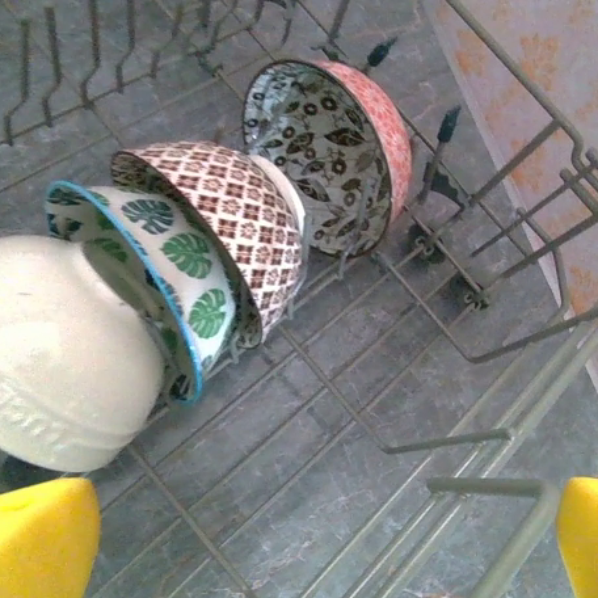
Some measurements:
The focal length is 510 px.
Prompt: Suppose the dish rack at column 475, row 442 moved straight down the image without any sideways drift. Would it end up in the right half of the frame?
Response: Yes.

Prompt: Would the centre of the photo get closer to the dish rack at column 475, row 442 if the dish rack at column 475, row 442 were nudged slightly leftward?
Response: Yes.

